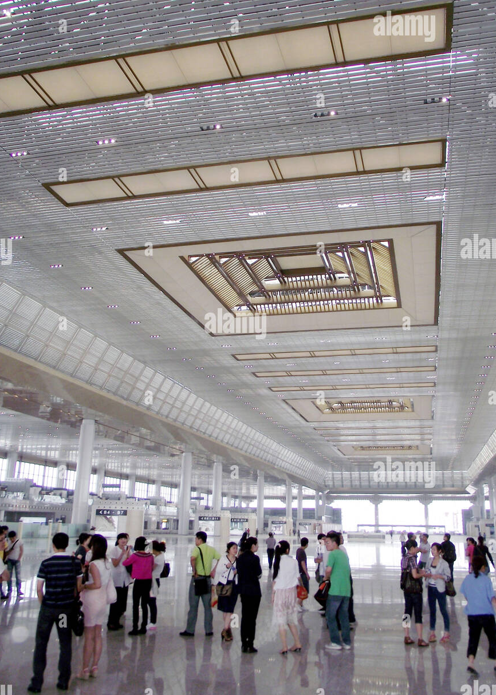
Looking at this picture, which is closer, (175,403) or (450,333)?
(450,333)

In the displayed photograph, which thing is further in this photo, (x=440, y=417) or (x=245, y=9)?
(x=440, y=417)

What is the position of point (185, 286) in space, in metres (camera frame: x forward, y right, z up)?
(20.80, -2.12, 2.07)

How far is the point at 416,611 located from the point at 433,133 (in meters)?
8.82

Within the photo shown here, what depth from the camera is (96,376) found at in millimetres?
27591

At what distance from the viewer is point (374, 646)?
9.78 metres

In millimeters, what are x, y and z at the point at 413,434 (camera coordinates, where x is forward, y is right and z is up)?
(51920, 13973, -7364)

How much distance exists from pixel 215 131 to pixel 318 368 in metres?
20.3

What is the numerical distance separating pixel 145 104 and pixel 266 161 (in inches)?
116

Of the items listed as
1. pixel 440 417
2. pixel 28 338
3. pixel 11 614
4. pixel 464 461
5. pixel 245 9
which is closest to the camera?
pixel 245 9

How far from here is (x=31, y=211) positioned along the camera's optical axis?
15671mm

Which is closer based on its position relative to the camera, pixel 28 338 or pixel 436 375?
pixel 28 338

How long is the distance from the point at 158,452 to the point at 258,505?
20415mm

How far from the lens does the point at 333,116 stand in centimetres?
1149

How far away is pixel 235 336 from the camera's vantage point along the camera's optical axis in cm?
2553

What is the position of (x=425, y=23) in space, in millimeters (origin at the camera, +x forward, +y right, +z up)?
(9270, 2675, 4879)

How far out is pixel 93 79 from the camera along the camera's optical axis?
34.9 ft

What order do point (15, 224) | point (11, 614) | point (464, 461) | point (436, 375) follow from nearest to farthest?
1. point (11, 614)
2. point (15, 224)
3. point (436, 375)
4. point (464, 461)

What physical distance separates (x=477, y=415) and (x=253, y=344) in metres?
21.0

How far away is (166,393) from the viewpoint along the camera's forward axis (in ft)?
112

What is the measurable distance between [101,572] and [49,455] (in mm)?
58962

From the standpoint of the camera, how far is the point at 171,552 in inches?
1354

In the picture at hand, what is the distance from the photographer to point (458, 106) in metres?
11.2
